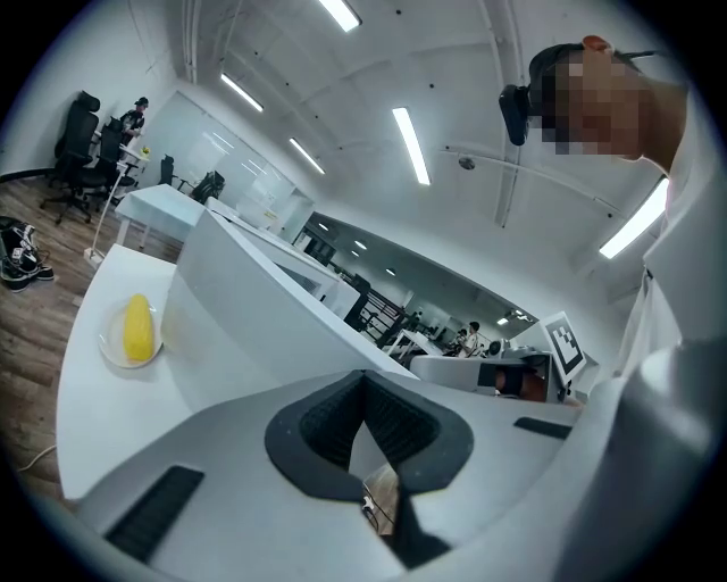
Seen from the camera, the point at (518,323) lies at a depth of three hundred ninety-six centimetres.
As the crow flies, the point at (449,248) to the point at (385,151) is two hundred forty-eight centimetres.
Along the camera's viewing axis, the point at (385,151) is three hundred twelve centimetres out.
